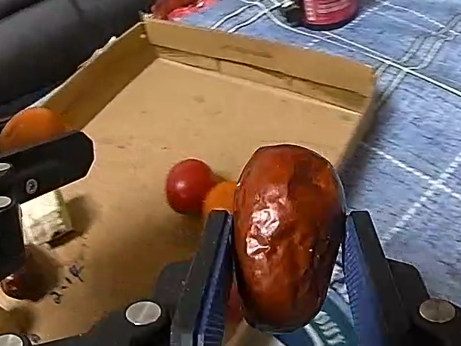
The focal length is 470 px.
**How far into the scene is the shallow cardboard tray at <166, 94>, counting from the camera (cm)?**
Roughly 35.2 centimetres from the viewpoint.

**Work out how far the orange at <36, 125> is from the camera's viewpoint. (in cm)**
Around 16.0 centimetres.

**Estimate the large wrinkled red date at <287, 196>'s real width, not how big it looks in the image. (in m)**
roughly 0.026 metres

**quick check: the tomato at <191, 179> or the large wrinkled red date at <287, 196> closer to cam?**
The large wrinkled red date is nearer.

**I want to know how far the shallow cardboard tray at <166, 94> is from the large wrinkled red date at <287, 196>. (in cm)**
Roughly 26.5 centimetres in a straight line.

